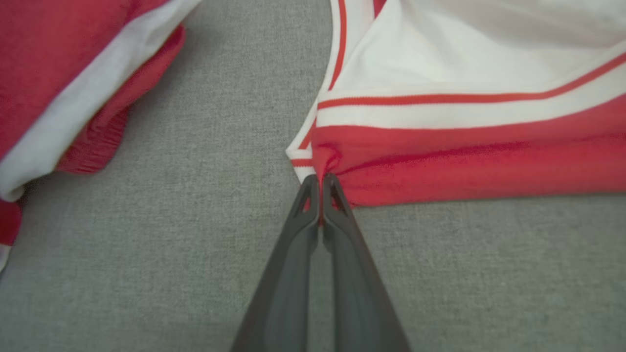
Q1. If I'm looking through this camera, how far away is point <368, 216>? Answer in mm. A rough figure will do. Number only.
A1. 104

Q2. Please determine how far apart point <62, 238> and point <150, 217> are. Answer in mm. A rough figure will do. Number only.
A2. 57

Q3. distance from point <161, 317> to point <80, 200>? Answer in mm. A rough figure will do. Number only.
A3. 80

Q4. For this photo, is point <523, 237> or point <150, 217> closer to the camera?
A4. point <523, 237>

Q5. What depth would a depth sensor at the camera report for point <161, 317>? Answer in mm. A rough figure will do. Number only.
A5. 107

